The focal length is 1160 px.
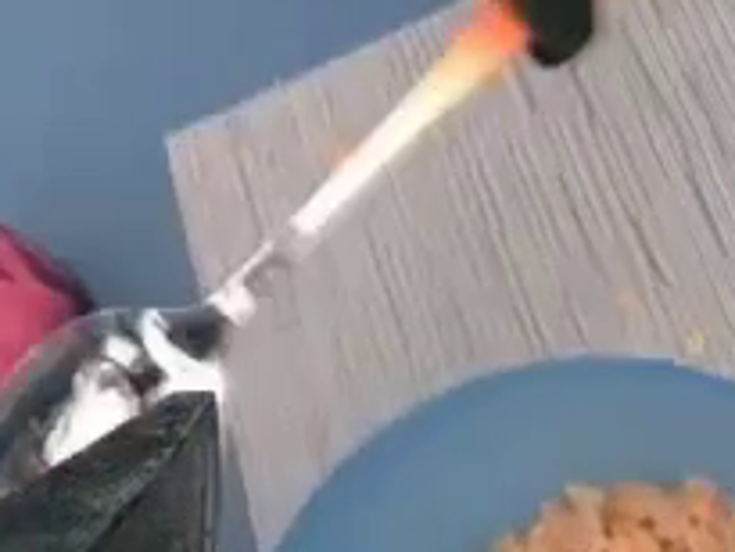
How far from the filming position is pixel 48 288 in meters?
0.380

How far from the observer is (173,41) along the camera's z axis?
435mm

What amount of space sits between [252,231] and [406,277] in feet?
0.196

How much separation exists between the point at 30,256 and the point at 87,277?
4.1 cm

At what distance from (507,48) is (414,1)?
0.148 metres

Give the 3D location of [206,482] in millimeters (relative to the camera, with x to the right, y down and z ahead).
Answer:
(-14, 18, 101)

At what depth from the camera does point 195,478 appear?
0.097 metres

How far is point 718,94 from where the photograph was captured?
0.354 m

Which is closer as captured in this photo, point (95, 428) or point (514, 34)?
point (95, 428)

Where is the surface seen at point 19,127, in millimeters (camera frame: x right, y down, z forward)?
(-134, -57, 448)

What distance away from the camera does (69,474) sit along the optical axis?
89 mm

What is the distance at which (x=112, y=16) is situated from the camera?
17.66 inches

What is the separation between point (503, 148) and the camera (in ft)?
1.227

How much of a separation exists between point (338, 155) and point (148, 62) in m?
0.092

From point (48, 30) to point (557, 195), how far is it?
0.724 feet

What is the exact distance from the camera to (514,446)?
0.299m

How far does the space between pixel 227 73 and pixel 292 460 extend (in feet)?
0.475

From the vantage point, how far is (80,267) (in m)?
0.419

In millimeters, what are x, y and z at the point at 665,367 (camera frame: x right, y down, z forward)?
(69, 21, 267)
